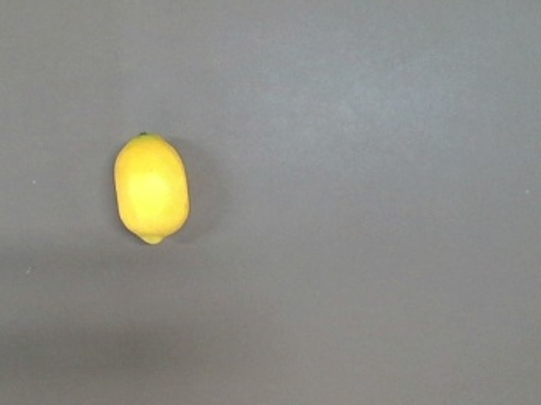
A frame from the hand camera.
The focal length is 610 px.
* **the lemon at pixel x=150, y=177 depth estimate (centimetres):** 48
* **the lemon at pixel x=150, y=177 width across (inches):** 2
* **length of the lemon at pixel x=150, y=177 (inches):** 4
